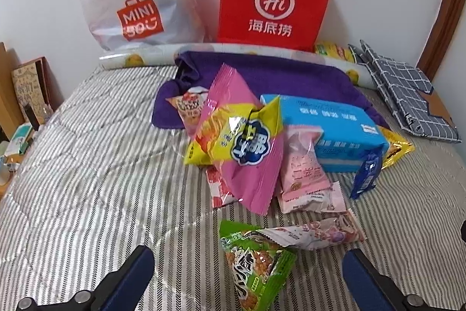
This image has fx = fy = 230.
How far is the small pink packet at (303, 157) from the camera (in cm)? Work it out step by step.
Actual size ≈ 7.0 cm
Edge pixels: (302, 125), (306, 194)
Size in pixels = √((306 − 302)² + (194 − 125)²) = 69 px
Depth = focal length × actual size / size in pixels = 230 × 7.0 / 69 = 23.3 cm
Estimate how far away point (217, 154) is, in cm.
18.9
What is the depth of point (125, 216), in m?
0.204
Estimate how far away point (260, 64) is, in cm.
44.0
